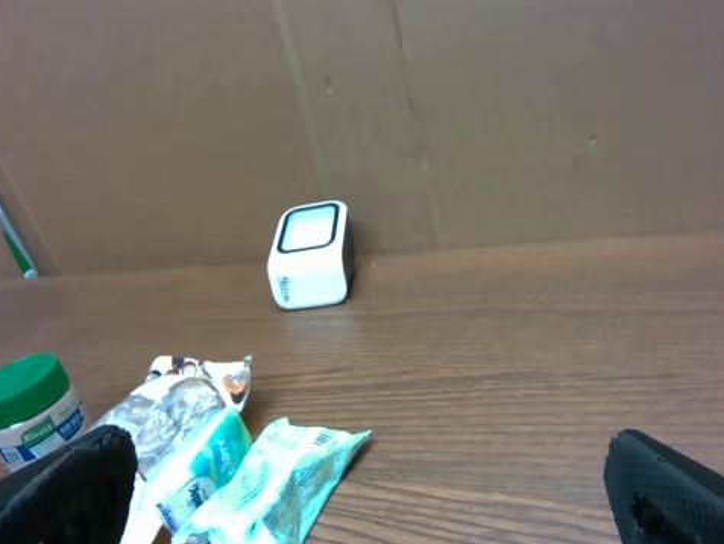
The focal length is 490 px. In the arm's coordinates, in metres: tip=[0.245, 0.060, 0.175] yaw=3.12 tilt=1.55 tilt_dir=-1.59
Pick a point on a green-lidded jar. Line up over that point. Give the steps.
Green-lidded jar: at (25, 409)
Spot straight below the gripper: below the picture
Offset right in the picture ≈ -0.294 m
Offset up in the picture ≈ 0.214 m
Picture right, in the arm's axes = (cos(yaw), sin(yaw)) = (cos(3.12), sin(3.12)) = (-1.000, 0.022)
Picture up, in the arm's axes = (-sin(yaw), cos(yaw)) = (-0.022, -1.000)
Move = offset right × picture right + offset up × picture up = -0.294 × (-1.000, 0.022) + 0.214 × (-0.022, -1.000) = (0.289, -0.220) m
Target = tip + move = (0.245, 0.060) + (0.289, -0.220) = (0.534, -0.160) m
Distance to move = √(0.289² + (-0.220)²) = 0.363 m
Lined up before the move (within 0.02 m)? 0.363 ≥ 0.02, so no
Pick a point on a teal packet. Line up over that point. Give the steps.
Teal packet: at (261, 511)
Spot straight below the gripper: below the picture
Offset right in the picture ≈ -0.097 m
Offset up in the picture ≈ 0.121 m
Picture right, in the arm's axes = (cos(yaw), sin(yaw)) = (cos(3.12), sin(3.12)) = (-1.000, 0.022)
Picture up, in the arm's axes = (-sin(yaw), cos(yaw)) = (-0.022, -1.000)
Move = offset right × picture right + offset up × picture up = -0.097 × (-1.000, 0.022) + 0.121 × (-0.022, -1.000) = (0.094, -0.123) m
Target = tip + move = (0.245, 0.060) + (0.094, -0.123) = (0.339, -0.063) m
Distance to move = √(0.094² + (-0.123)²) = 0.155 m
Lined up before the move (within 0.02 m)? 0.155 ≥ 0.02, so no
